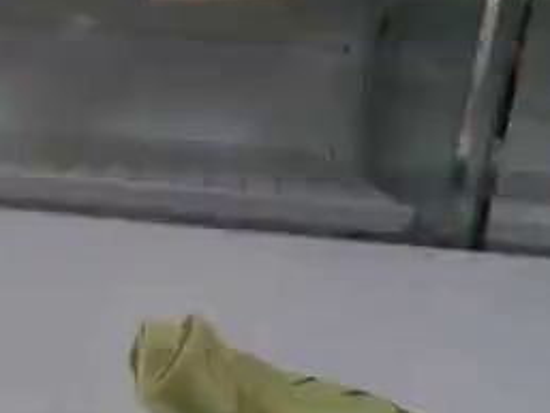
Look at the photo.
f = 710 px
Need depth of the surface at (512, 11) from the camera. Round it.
Around 94 cm.

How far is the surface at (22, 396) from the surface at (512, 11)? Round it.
Close to 83 cm.

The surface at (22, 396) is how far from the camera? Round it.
The depth is 28 cm.

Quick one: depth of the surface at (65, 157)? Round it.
Looks like 115 cm.

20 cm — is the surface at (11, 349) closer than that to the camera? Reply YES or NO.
NO

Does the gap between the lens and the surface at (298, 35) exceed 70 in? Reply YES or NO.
NO

